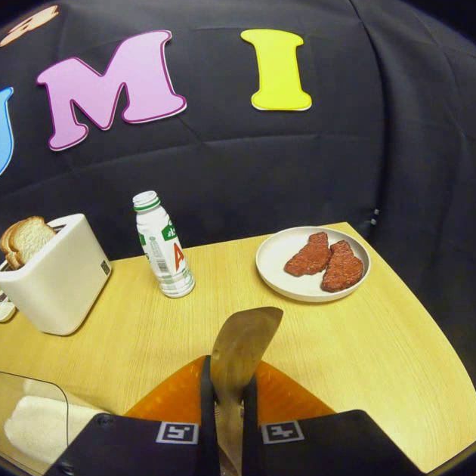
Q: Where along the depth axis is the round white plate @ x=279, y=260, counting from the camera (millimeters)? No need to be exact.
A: 441 millimetres
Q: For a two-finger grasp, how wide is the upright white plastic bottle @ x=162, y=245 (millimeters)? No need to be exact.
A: 59 millimetres
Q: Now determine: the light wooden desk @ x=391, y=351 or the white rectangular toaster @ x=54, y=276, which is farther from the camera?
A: the white rectangular toaster
